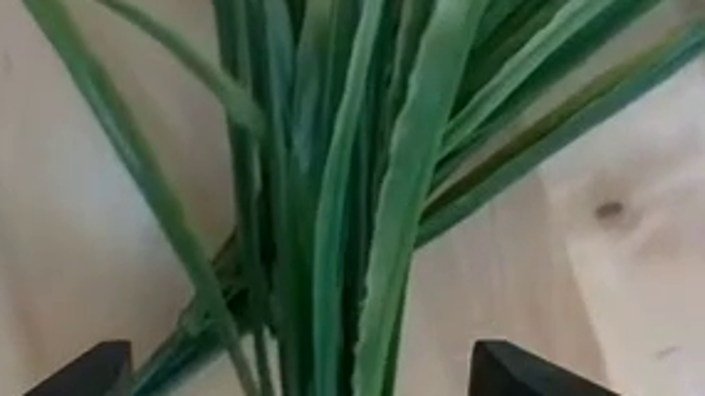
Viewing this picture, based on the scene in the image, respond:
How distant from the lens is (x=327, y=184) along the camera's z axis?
0.121m

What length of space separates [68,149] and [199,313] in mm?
36

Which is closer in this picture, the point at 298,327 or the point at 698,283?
the point at 298,327

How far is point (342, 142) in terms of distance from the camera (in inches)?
4.76

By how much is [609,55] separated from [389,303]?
58 mm

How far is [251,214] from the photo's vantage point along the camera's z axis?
128 millimetres

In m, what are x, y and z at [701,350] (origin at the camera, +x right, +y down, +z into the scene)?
(0.059, 0.026, 0.145)

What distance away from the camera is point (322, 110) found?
12.3 centimetres

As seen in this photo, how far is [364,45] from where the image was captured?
0.402 ft

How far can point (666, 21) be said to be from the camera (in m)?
0.143

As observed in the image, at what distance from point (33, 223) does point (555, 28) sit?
9.0 centimetres

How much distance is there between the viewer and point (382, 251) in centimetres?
11.9

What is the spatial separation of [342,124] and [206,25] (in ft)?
0.104

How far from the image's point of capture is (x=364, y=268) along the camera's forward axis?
0.121 m

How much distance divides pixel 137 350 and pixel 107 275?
0.54 inches

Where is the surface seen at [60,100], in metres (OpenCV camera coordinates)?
(-0.050, -0.017, 0.132)

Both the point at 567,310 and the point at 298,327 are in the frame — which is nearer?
the point at 298,327

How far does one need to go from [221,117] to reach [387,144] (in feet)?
0.099

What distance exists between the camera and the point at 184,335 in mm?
130

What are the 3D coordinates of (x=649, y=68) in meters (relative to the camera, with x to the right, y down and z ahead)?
(0.048, -0.021, 0.142)
